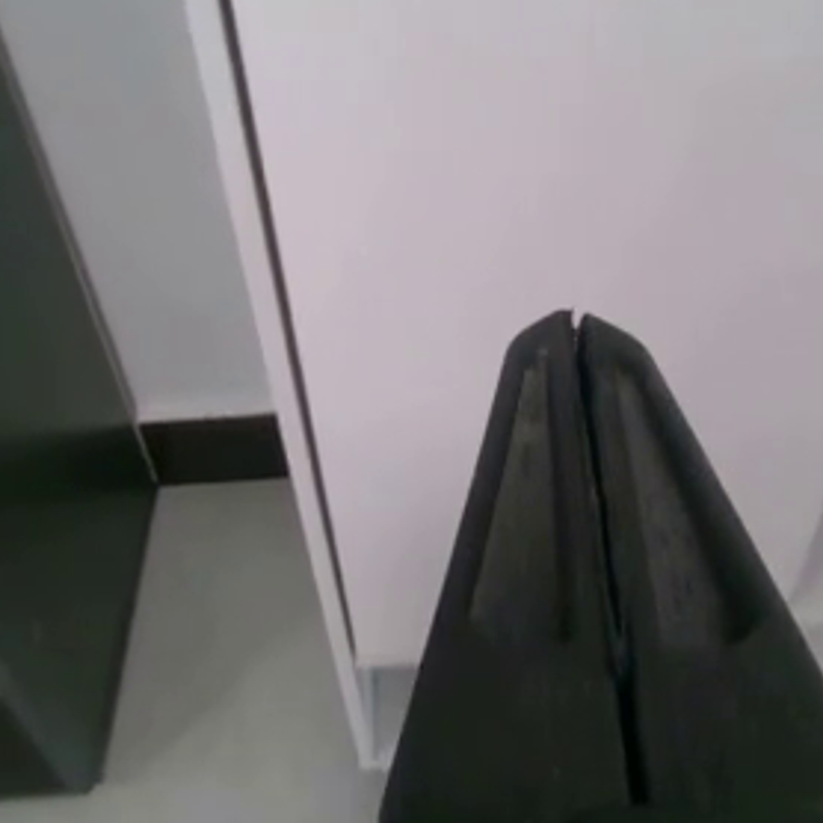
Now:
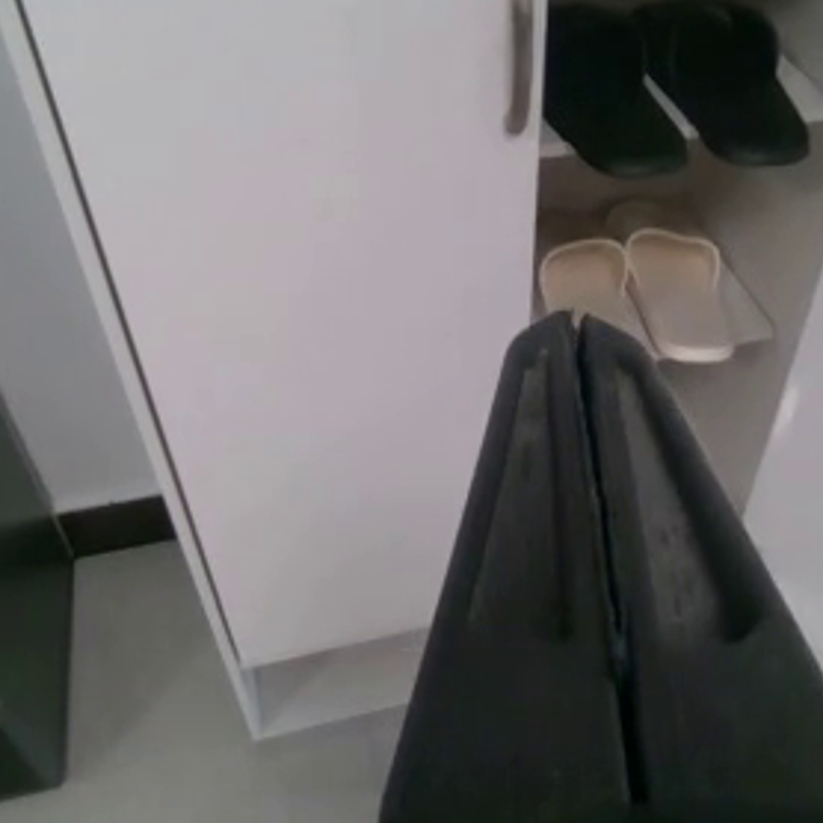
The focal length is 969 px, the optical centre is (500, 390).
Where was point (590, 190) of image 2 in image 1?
out of view
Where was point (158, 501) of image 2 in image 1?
[276, 429]
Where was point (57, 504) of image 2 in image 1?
[144, 411]
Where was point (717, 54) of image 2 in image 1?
out of view
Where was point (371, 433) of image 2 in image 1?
[632, 298]
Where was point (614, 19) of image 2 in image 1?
out of view
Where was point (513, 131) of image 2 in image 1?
out of view
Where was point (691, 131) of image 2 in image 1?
out of view
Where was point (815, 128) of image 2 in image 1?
out of view
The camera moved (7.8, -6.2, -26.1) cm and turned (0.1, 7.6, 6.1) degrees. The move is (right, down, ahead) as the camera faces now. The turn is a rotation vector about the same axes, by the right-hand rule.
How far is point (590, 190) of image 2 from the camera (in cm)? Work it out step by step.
In image 1: out of view, so can't triangulate
Depth by eye: about 81.9 cm
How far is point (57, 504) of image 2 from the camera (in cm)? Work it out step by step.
In image 1: (144, 411)
Lens distortion: small
Corrected for the turn = (144, 411) rotated by (-0.1, -7.6, -6.1) degrees = (-5, 461)
Shift in x = -5 - 57 = -62 px
Pixels from centre = -5 - 500 = -505 px
Depth = (focal length * move right - pixels from centre * move ahead) / shift = (969 * 7.8 - (-505) * (-26.1)) / (-62) = (7558.2 - 13180.5) / (-62) = -5622.3 / (-62) = 90.7 cm
